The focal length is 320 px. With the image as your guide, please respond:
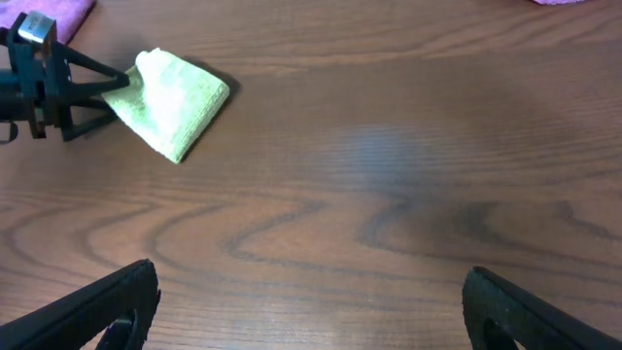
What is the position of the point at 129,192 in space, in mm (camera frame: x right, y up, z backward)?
(-215, -23, -378)

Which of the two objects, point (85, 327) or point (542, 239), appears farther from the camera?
point (542, 239)

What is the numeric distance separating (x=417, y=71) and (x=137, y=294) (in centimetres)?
36.1

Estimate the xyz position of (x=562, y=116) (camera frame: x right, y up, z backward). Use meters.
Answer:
(0.250, 0.056, -0.307)

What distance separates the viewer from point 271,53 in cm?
42.6

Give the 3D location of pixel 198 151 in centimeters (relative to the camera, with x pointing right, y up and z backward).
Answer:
(-13.3, 2.7, -38.2)

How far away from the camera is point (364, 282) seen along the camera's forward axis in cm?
28.2

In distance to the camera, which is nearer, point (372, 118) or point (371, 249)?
point (371, 249)

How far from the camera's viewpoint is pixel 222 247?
32.5 centimetres

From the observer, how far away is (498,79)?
33.8cm

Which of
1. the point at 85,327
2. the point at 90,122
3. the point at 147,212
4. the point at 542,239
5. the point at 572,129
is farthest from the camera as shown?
the point at 90,122

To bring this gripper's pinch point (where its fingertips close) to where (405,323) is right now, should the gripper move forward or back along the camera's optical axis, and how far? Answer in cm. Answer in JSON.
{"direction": "forward", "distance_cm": 16.8}

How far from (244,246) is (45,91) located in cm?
26.4

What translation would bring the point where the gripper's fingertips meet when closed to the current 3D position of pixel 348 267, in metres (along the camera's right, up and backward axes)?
(0.037, -0.052, -0.196)

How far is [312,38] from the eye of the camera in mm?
422

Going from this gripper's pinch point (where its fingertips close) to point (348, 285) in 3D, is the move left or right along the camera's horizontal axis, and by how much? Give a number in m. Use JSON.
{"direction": "right", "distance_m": 0.036}

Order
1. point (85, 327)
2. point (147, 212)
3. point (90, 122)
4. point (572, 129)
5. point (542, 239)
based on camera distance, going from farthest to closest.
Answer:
point (90, 122) → point (147, 212) → point (572, 129) → point (542, 239) → point (85, 327)

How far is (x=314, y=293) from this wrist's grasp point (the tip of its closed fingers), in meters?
0.21

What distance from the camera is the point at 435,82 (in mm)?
353

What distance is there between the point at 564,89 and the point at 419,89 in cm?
14.0

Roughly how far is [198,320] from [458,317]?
0.23 meters

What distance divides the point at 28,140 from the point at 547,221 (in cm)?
65.0

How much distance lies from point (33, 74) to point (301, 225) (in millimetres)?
317

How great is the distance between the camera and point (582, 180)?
0.914 ft

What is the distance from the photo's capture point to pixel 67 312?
6.2 centimetres

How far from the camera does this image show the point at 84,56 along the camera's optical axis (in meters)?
0.35

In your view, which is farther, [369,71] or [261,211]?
[369,71]
